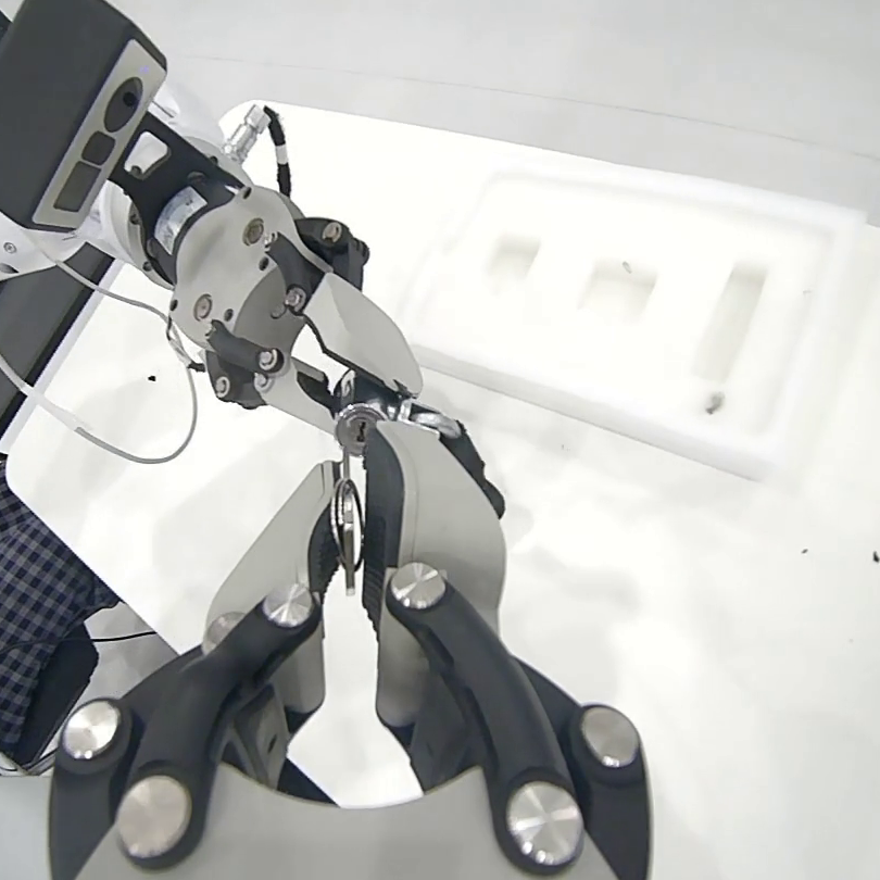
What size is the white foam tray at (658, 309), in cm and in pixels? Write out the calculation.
Real size ≈ 30.3 cm
Edge pixels: (452, 224), (821, 351)
Size in pixels = sqrt((821 - 452)^2 + (351 - 224)^2) = 390 px
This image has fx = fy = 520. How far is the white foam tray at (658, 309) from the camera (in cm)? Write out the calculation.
Distance from the camera = focal length * real size / size in pixels = 520 * 30.3 / 390 = 40.4 cm
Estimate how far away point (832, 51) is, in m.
1.001
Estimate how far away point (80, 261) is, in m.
1.026
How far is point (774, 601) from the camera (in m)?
0.341
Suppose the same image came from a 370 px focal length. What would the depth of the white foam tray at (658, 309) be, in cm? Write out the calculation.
Distance from the camera = focal length * real size / size in pixels = 370 * 30.3 / 390 = 28.7 cm
